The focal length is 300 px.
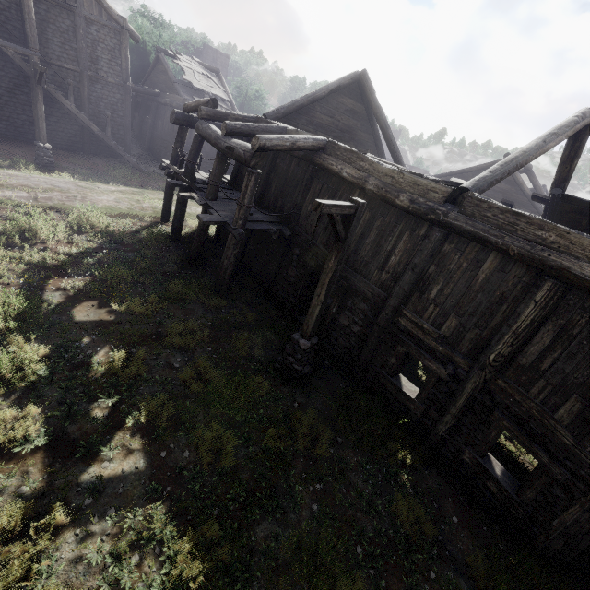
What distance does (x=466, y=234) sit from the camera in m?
6.34

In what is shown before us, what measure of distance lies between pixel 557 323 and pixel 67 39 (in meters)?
26.7

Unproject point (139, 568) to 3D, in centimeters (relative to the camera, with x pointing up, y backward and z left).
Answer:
(-369, -398, 210)

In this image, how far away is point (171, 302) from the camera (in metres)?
9.25

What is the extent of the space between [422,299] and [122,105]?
950 inches

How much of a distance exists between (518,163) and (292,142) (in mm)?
5813

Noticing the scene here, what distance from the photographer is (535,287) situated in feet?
18.0

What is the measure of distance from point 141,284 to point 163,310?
157 centimetres

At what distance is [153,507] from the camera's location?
456 cm

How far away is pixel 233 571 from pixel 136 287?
7.98m

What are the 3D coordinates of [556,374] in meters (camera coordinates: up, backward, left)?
(-1.44, -5.31, -4.71)

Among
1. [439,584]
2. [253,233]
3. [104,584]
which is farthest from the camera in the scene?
[253,233]

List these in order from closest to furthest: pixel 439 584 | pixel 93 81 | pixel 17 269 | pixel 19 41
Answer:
pixel 439 584
pixel 17 269
pixel 19 41
pixel 93 81

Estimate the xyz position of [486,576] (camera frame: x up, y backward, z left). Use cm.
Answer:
(-490, -513, -333)

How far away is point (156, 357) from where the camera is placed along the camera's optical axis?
7250 millimetres

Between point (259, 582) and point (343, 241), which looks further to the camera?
point (343, 241)

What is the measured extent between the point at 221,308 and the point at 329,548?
6.88 metres

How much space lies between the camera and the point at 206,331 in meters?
8.13

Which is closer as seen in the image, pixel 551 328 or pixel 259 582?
pixel 259 582

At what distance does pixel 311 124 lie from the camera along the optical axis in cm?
1388

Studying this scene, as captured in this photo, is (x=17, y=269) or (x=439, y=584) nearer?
(x=439, y=584)

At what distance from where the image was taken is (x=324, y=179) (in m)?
9.35

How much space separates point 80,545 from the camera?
394 cm
